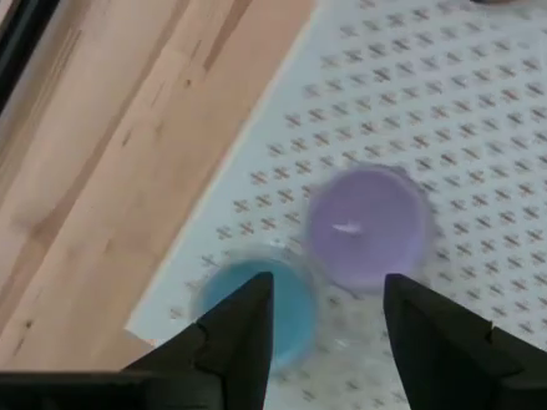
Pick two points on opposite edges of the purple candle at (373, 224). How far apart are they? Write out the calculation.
Real span ≈ 5.1 cm
Opposite edges: (311, 255), (424, 200)
Span in the image = √((424 − 311)² + (255 − 200)²) = 126 px
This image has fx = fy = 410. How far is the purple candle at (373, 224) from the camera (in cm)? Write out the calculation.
Distance from the camera = focal length × real span / span in the image = 410 × 5.1 / 126 = 16.6 cm
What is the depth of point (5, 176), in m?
0.357
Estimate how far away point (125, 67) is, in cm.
34.2
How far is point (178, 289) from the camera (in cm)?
20.5
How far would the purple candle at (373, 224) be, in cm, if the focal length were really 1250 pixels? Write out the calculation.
Distance from the camera = focal length × real span / span in the image = 1250 × 5.1 / 126 = 50.6 cm
